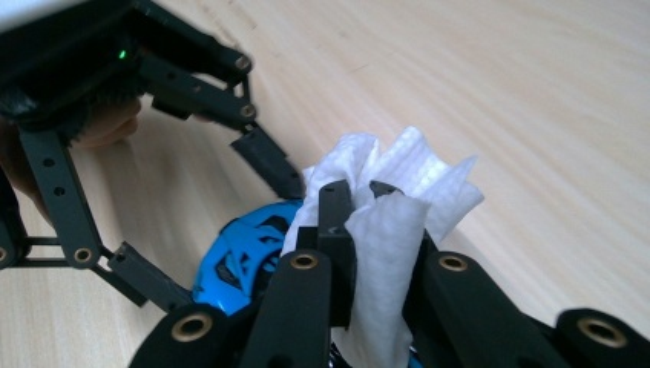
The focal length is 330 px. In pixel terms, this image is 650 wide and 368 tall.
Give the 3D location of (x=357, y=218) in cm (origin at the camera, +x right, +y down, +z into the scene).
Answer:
(0.8, 0.8, 7.6)

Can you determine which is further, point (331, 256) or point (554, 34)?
point (554, 34)

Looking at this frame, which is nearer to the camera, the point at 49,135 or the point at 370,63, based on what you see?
the point at 49,135

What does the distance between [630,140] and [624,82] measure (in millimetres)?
57

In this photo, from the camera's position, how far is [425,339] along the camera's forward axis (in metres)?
0.07

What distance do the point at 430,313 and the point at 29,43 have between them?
0.459ft

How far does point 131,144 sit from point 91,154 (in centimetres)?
2.5

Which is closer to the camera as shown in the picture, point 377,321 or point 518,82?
point 377,321

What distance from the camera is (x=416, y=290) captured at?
0.07 meters

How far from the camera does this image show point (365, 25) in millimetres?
280

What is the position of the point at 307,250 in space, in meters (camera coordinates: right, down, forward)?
(-0.004, 0.015, 0.073)

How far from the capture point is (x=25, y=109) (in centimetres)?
10.8

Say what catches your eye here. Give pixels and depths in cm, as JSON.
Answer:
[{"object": "white wipe", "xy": [399, 201], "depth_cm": 6.8}]

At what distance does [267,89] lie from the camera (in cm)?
23.8

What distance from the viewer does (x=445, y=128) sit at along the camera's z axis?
210 millimetres

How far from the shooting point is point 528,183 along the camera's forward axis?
18.5 centimetres

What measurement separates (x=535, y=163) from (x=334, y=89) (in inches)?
5.29

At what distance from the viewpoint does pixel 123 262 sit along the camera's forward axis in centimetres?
12.6
